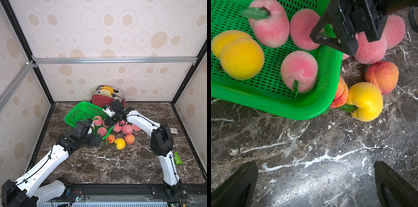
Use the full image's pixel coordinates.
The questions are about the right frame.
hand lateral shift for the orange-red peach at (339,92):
5 centimeters right
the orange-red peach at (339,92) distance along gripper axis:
16 centimeters
